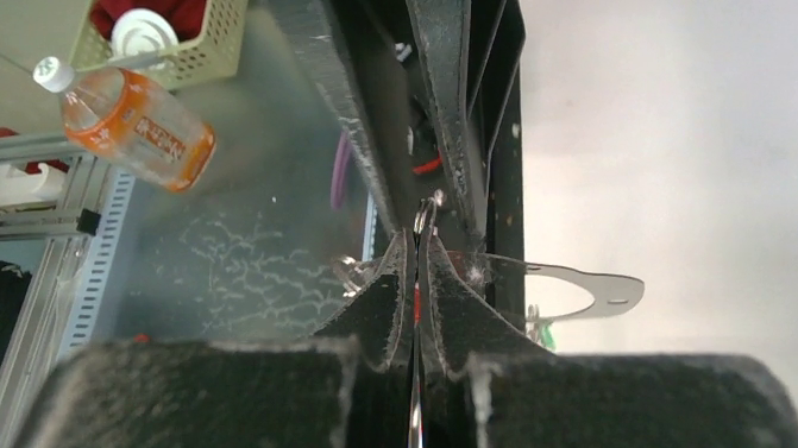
1. With the gripper at the image centre, which of its sides is less likely to bump the orange bottle at (126, 119), right or left?
right
2. To move the orange bottle at (126, 119) toward the frame edge it is already nearest, should the wrist yaw left or right?
right
3. Is the basket at (202, 60) closer to the right or left edge of the photo?
left
4. To retreat from the basket at (202, 60), should a gripper at the image's centre head left or right in the picture?
right
